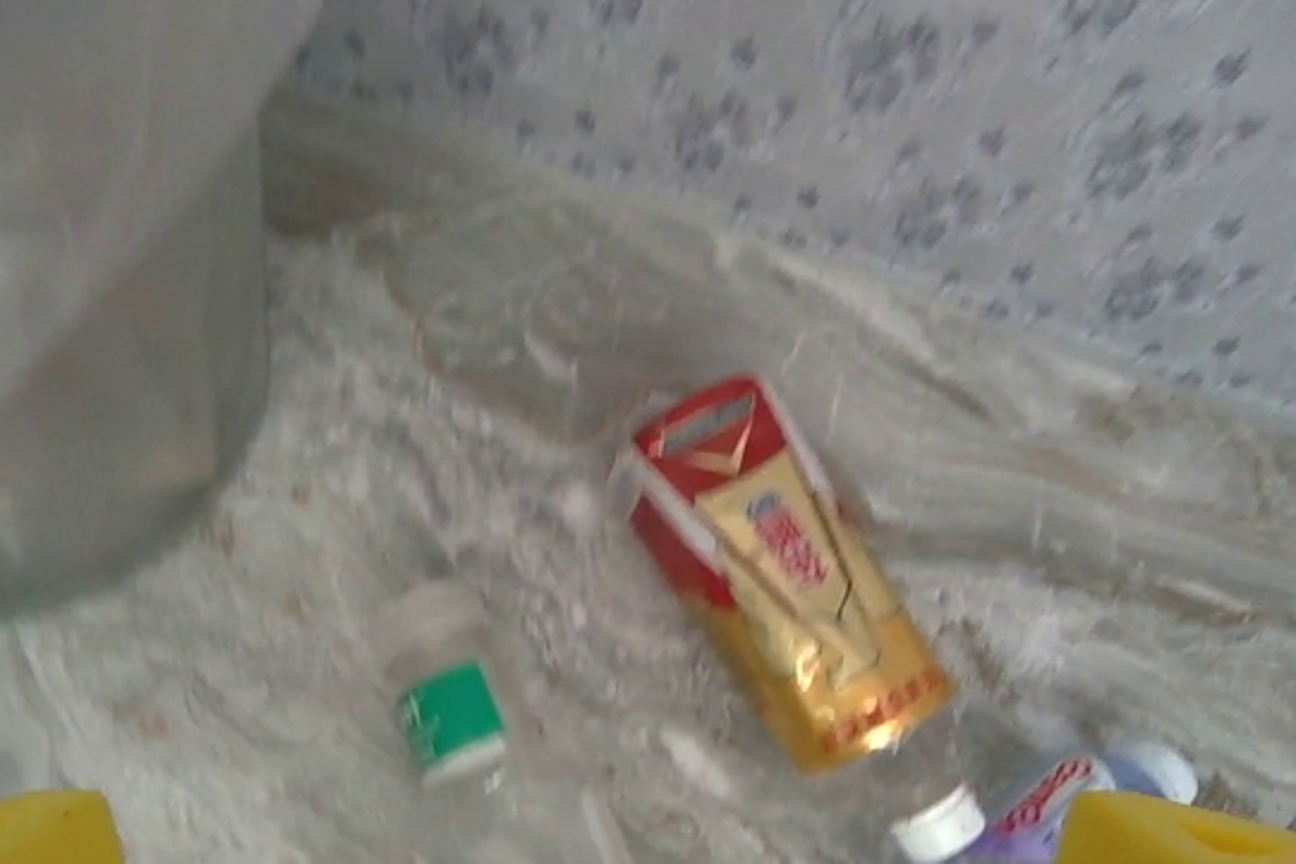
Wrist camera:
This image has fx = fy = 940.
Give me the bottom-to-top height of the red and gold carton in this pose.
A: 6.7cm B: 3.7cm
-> A: 6.7cm
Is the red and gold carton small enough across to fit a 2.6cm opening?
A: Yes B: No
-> B: No
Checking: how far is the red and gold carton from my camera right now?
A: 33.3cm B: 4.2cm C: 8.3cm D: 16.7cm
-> A: 33.3cm
